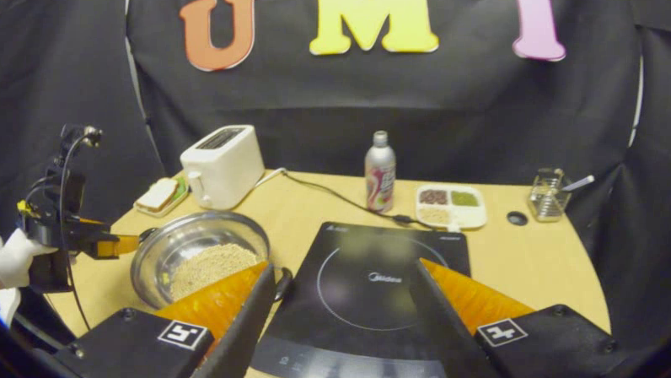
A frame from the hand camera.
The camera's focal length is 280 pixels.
Prompt: Distance of the surface at <283, 249> from camera < 40 cm?
[A] No [B] Yes
Response: [A]

Prompt: How far is the surface at <299, 128> from where the picture was taken?
[A] 140.1 cm [B] 46.7 cm [C] 26.9 cm [D] 80.9 cm
Response: [D]

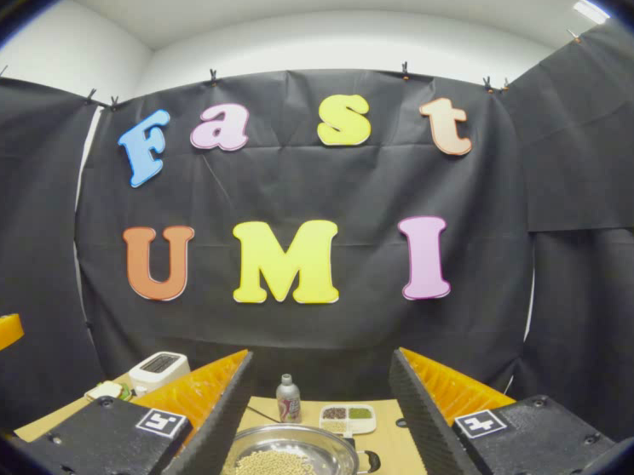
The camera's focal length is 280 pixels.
Prompt: Distance of the surface at <413, 262> from camera < 40 cm?
[A] Yes [B] No
Response: [B]

Prompt: How far is the surface at <452, 327> from where the picture was taken?
[A] 308.6 cm [B] 83.8 cm [C] 160.8 cm
Response: [B]

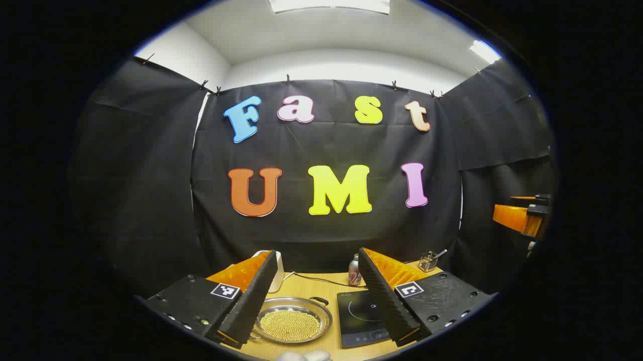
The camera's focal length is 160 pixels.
Prompt: Distance of the surface at <241, 277> from camera < 5.3 cm?
[A] Yes [B] No
Response: [B]

Prompt: How far is the surface at <299, 157> from where the picture was taken?
[A] 359.5 cm [B] 174.3 cm [C] 41.0 cm [D] 84.5 cm
Response: [D]

